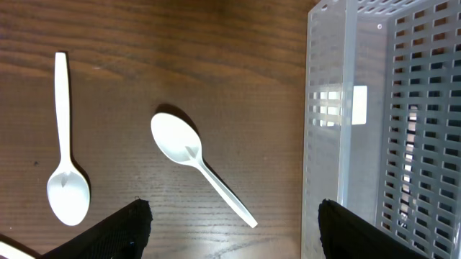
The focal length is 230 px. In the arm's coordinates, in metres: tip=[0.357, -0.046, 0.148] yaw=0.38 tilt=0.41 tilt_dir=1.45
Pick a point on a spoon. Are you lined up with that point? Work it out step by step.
Spoon: pixel (176, 139)
Going straight down, the gripper lands at: (201, 147)
Gap right in the image ~ -0.025 m
Gap up in the image ~ 0.009 m
Image right, in the arm's axes = (cos(yaw), sin(yaw)) = (cos(0.38), sin(0.38)) = (0.929, 0.371)
Image up, in the arm's axes = (-sin(yaw), cos(yaw)) = (-0.371, 0.929)
Move = gap right * image right + gap up * image up = -0.025 * (0.929, 0.371) + 0.009 * (-0.371, 0.929) = (-0.027, -0.001) m
Target = tip + move = (0.357, -0.046) + (-0.027, -0.001) = (0.330, -0.047) m
Distance to move = sqrt((-0.027)**2 + (-0.001)**2) = 0.027 m
Lined up (within 0.02 m)? 0.027 >= 0.02, so no
